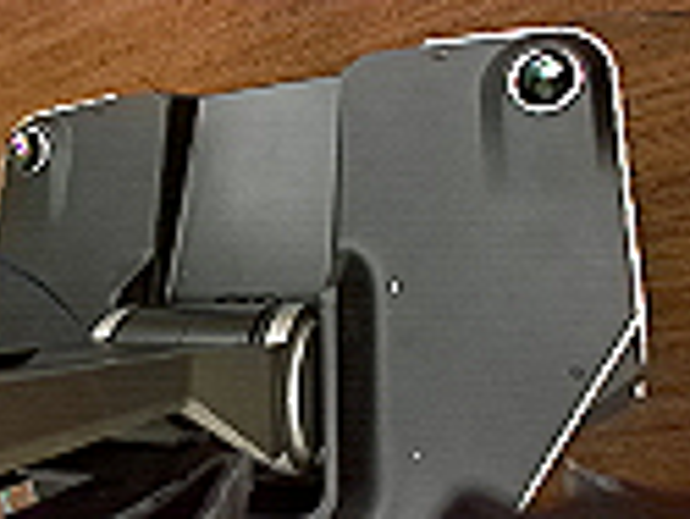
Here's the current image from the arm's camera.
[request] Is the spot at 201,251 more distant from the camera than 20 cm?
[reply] yes
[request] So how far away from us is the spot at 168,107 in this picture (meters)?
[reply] 0.521 m
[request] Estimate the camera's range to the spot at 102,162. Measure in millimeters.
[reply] 530 mm
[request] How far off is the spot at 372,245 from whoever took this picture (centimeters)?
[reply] 42.5 cm
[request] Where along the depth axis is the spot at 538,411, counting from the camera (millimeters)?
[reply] 383 mm
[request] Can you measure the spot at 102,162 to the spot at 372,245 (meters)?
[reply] 0.318 m
